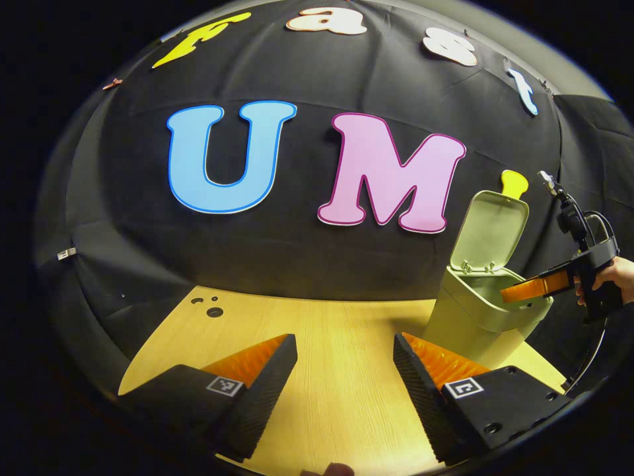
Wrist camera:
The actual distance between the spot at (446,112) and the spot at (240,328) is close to 87.6 cm.
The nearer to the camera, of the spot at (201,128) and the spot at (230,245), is the spot at (201,128).
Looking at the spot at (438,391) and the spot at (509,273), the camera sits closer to the spot at (438,391).
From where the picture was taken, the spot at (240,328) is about 51.0 cm away.
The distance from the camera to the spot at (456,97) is 37.0 cm.
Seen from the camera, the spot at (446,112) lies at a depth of 39.0 cm.
